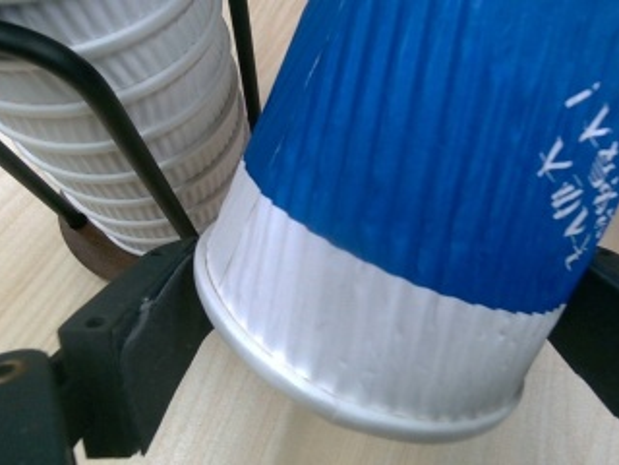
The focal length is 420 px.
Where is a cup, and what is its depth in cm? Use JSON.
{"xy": [461, 119], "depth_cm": 5.9}
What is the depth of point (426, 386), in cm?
7.1
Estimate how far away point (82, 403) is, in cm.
6.3
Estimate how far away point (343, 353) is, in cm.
7.2
